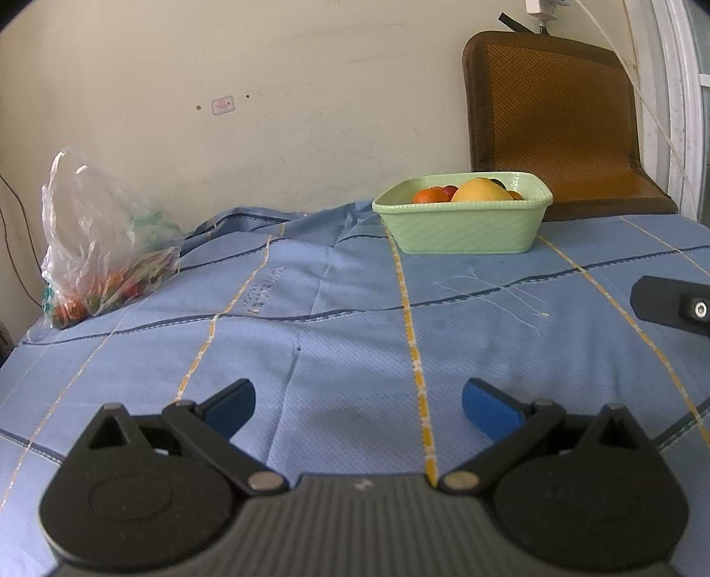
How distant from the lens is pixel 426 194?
0.985 ft

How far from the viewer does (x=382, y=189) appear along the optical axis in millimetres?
470

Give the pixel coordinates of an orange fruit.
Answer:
(426,195)

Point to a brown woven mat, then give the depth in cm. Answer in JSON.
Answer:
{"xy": [555, 120], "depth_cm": 39.2}

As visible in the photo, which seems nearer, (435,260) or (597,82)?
(435,260)

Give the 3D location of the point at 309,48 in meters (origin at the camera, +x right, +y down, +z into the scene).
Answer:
(-0.073, -0.351, 0.348)

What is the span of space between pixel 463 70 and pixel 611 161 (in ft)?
1.04

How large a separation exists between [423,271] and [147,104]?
474 mm

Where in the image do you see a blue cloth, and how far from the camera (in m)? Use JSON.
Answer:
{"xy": [337, 337], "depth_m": 0.214}

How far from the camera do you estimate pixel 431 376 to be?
173 millimetres

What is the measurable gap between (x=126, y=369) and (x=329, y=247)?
23.8 cm

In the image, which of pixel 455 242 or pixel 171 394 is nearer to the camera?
pixel 171 394

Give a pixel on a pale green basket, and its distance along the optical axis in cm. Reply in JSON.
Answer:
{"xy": [466, 229], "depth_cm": 27.5}

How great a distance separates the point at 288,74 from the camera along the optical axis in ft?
1.20

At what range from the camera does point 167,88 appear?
0.35 m

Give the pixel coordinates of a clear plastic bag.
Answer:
(102,240)

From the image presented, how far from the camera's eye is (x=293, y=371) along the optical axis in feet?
0.64

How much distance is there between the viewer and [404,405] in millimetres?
159

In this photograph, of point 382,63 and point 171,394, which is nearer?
point 171,394

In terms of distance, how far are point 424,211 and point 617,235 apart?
233 millimetres

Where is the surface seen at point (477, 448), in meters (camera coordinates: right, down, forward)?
(0.051, 0.063, 0.130)

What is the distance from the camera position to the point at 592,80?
347mm

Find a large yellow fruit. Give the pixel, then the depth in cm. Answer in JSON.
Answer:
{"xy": [482, 191], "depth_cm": 26.9}
